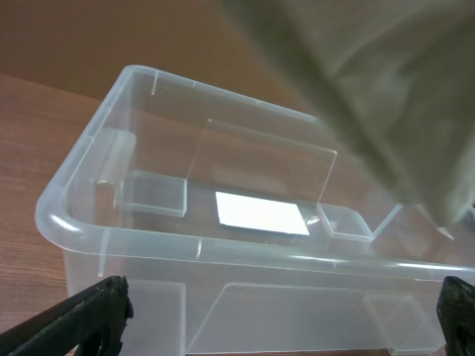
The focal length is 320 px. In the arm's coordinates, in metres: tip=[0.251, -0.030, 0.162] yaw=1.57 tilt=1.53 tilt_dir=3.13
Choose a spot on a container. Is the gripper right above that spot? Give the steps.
Container: pixel (67, 222)
Spot straight below the gripper: below the image
Offset right in the image ~ -0.087 m
Offset up in the image ~ 0.049 m
Image right, in the arm's axes = (cos(yaw), sin(yaw)) = (cos(1.57), sin(1.57)) = (0.001, 1.000)
Image up, in the arm's axes = (-sin(yaw), cos(yaw)) = (-1.000, 0.001)
Move = offset right * image right + offset up * image up = -0.087 * (0.001, 1.000) + 0.049 * (-1.000, 0.001) = (-0.049, -0.087) m
New position = tip + move = (0.251, -0.030) + (-0.049, -0.087) = (0.202, -0.117) m
Distance to move = sqrt((-0.049)**2 + (-0.087)**2) = 0.100 m
Lined up (within 0.02 m)? 0.100 >= 0.02, so no
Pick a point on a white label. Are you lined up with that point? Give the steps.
White label: pixel (260, 214)
Spot straight below the gripper: below the image
Offset right in the image ~ 0.030 m
Offset up in the image ~ 0.285 m
Image right, in the arm's axes = (cos(yaw), sin(yaw)) = (cos(1.57), sin(1.57)) = (0.001, 1.000)
Image up, in the arm's axes = (-sin(yaw), cos(yaw)) = (-1.000, 0.001)
Move = offset right * image right + offset up * image up = 0.030 * (0.001, 1.000) + 0.285 * (-1.000, 0.001) = (-0.285, 0.030) m
New position = tip + move = (0.251, -0.030) + (-0.285, 0.030) = (-0.034, 0.000) m
Distance to move = sqrt((-0.285)**2 + 0.030**2) = 0.287 m
Lined up (within 0.02 m)? 0.287 >= 0.02, so no
